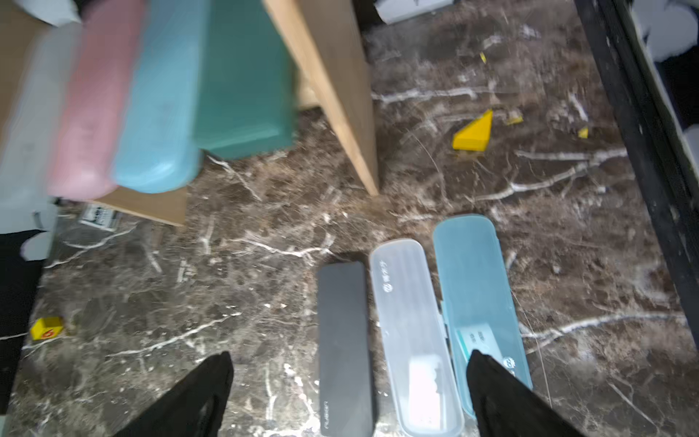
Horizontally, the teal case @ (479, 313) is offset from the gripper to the right.
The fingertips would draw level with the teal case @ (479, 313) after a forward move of 0.155 m.
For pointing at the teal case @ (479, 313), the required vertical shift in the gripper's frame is down.
